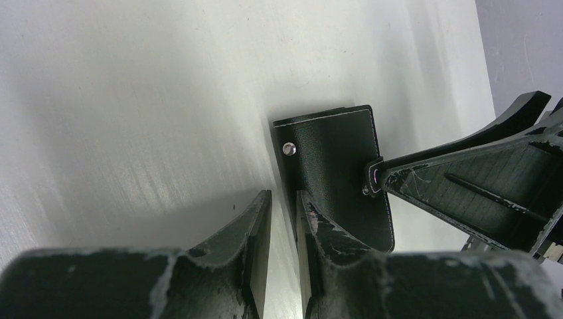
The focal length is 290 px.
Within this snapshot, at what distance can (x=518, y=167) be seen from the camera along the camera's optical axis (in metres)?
0.152

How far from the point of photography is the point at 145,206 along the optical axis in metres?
0.114

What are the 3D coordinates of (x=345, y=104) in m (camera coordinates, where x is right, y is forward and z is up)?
(0.042, 0.201, 0.040)

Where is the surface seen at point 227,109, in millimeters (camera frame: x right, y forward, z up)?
(-29, 140, 25)

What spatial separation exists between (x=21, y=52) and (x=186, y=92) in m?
0.055

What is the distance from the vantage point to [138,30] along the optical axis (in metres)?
0.116

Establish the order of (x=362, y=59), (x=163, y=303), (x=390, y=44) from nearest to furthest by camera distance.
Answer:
(x=163, y=303) → (x=362, y=59) → (x=390, y=44)

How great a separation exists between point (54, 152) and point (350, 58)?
0.604ft

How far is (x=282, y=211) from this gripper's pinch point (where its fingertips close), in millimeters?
14

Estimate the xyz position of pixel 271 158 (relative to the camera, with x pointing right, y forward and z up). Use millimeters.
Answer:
(-8, 157, 1)

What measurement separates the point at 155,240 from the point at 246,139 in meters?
0.063

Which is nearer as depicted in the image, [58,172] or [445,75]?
[58,172]

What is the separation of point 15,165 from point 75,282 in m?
0.087

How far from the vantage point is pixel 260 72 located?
0.510 ft

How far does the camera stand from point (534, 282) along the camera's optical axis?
0.031m

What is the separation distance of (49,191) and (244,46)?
106 millimetres

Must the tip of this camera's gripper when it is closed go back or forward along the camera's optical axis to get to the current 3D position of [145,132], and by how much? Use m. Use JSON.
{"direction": "back", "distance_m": 0.034}

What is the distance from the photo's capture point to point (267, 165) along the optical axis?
15.5 centimetres

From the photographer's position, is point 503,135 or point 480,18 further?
point 480,18

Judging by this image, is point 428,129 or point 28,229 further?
point 428,129

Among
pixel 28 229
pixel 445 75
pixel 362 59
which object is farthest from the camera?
pixel 445 75

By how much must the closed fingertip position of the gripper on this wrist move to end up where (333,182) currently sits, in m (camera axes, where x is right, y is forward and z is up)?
(0.030, 0.021, 0.006)

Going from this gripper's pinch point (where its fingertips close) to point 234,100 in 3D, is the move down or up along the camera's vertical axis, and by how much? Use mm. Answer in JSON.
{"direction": "up", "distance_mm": 49}

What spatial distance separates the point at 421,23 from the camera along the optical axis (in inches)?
11.46

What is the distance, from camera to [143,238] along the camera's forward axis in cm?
11.3

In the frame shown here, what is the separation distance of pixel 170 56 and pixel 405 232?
0.223 meters

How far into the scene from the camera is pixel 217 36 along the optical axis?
0.139 meters
